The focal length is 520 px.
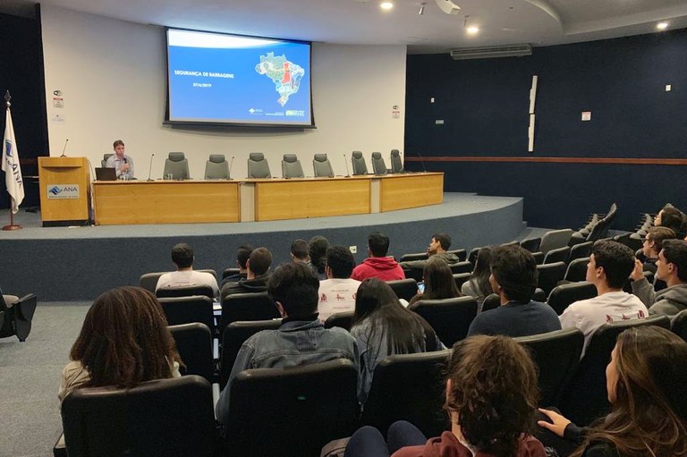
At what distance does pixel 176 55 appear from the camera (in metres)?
8.83

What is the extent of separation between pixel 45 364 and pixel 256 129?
687cm

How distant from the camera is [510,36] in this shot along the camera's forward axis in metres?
9.54

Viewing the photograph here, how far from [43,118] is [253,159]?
11.1 feet

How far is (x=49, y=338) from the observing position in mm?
4250

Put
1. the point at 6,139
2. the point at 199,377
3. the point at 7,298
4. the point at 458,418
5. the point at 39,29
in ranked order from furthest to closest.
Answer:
the point at 39,29
the point at 6,139
the point at 7,298
the point at 199,377
the point at 458,418

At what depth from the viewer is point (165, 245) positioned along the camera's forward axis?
5.64m

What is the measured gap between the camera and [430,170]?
11836mm

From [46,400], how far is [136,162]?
6334 millimetres

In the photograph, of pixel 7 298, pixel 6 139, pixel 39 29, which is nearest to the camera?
pixel 7 298

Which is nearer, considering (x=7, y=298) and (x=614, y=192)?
(x=7, y=298)

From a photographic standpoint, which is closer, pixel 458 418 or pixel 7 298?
pixel 458 418

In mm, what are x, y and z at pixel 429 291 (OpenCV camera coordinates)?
(501, 368, 2988)

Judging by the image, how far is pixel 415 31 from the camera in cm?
923

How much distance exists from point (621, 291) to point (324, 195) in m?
5.09

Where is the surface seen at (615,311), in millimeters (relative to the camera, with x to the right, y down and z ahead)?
(1260, 385, 2383)

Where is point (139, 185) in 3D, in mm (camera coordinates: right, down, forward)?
(-2524, -533, 6391)

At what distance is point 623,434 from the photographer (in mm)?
1150

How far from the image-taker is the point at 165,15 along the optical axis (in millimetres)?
7945

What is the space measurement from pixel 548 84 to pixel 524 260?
30.3ft

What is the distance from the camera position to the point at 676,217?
4.76 metres

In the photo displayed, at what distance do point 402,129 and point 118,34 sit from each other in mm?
5600

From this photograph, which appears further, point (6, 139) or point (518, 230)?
point (518, 230)
